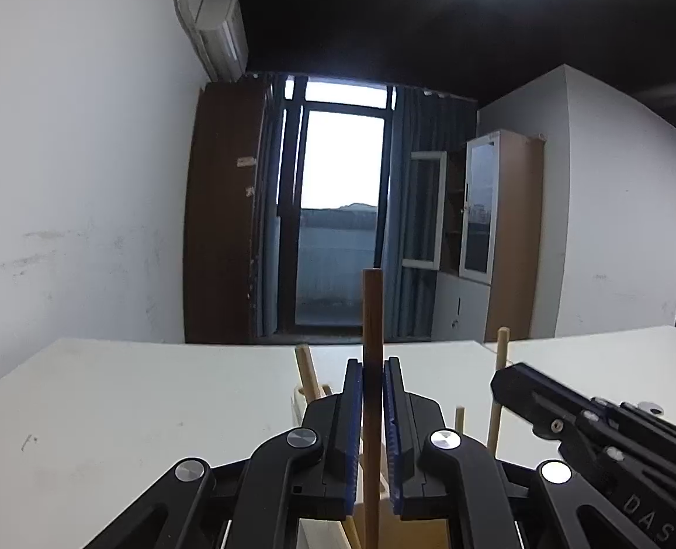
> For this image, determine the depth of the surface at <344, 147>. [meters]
3.09 meters
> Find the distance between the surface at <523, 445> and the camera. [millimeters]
425 millimeters
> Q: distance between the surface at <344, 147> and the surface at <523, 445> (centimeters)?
302 centimeters
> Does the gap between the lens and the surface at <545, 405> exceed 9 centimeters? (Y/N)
Y
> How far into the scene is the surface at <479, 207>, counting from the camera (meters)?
2.28 meters
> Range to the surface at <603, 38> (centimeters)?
147 centimeters
